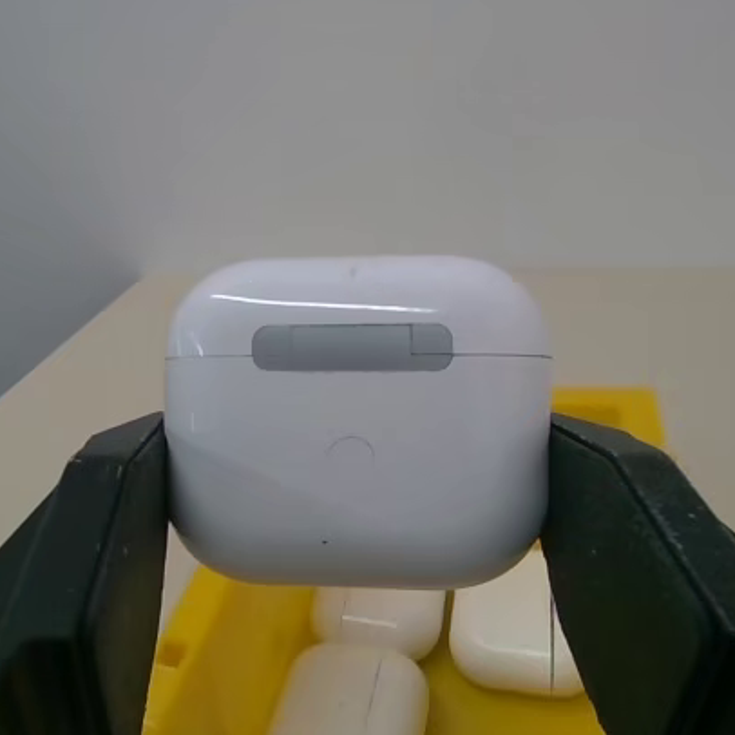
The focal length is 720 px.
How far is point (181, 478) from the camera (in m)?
0.091
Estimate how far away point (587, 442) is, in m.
0.081
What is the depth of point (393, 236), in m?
0.480
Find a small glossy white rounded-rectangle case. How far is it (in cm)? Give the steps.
Pixel: (357, 417)
Opposite edges: (165, 423), (549, 423)
Span in the image = 549 - 165 = 384 px
Physical span ≈ 4.8 cm
Distance = focal length × physical span / span in the image = 720 × 4.8 / 384 = 9.0 cm
